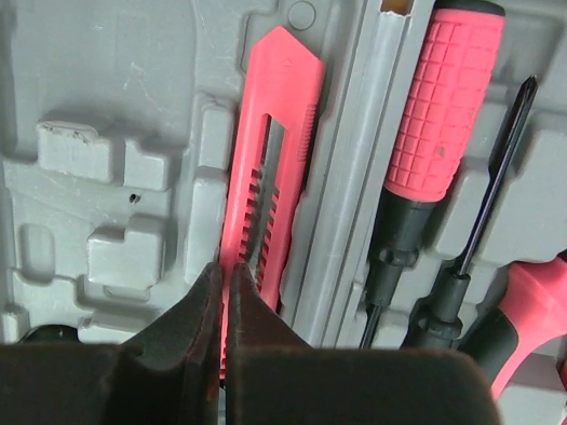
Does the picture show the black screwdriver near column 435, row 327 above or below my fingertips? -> The black screwdriver near column 435, row 327 appears below the fingertips in the picture.
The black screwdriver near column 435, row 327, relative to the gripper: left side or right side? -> That's right.
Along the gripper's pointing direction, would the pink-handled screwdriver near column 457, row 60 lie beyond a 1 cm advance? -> Yes.
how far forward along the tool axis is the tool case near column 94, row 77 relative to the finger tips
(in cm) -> About 4.4 cm along the axis.
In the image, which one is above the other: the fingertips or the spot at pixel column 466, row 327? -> The fingertips appear above the spot at pixel column 466, row 327 in the image.
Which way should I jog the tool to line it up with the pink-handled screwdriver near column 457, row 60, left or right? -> I'm going with right.
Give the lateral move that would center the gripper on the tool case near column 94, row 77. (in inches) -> Roughly 1.7 in to the left for the tool case near column 94, row 77.
